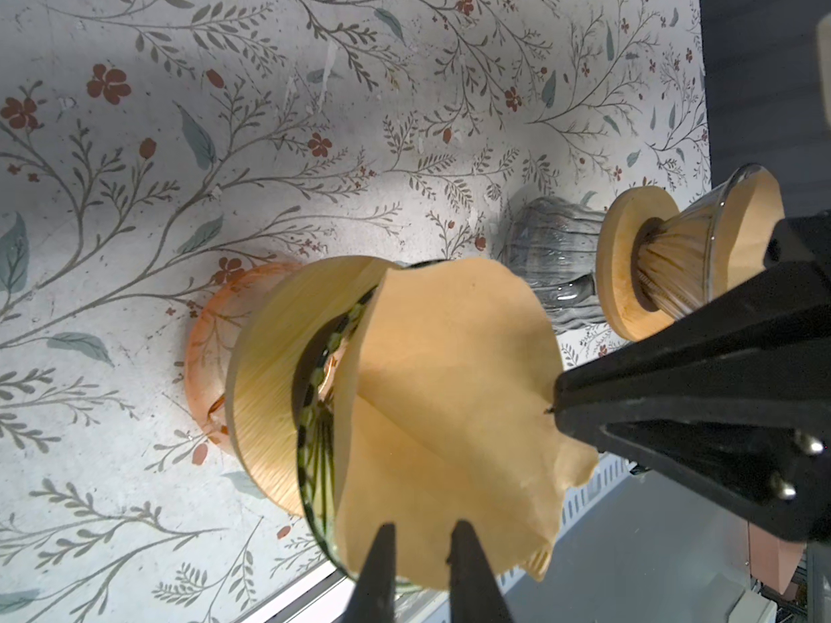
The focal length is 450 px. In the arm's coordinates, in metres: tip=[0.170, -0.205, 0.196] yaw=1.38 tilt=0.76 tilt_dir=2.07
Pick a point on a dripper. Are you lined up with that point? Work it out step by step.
Dripper: at (267, 390)
Where the gripper would land if it went straight down: (276, 441)
Offset right in the picture: about -0.003 m
Offset up in the picture: about 0.018 m
Picture right, in the arm's axes = (cos(yaw), sin(yaw)) = (cos(1.38), sin(1.38)) = (0.190, 0.982)
Picture up, in the arm's axes = (-sin(yaw), cos(yaw)) = (-0.982, 0.190)
Move = offset right * picture right + offset up * picture up = -0.003 * (0.190, 0.982) + 0.018 * (-0.982, 0.190) = (-0.018, 0.000) m
Goal = tip + move = (0.170, -0.205) + (-0.018, 0.000) = (0.152, -0.205) m
Distance to move = sqrt((-0.018)^2 + 0.000^2) = 0.018 m
Lined up (within 0.02 m)? 0.018 < 0.02, so yes
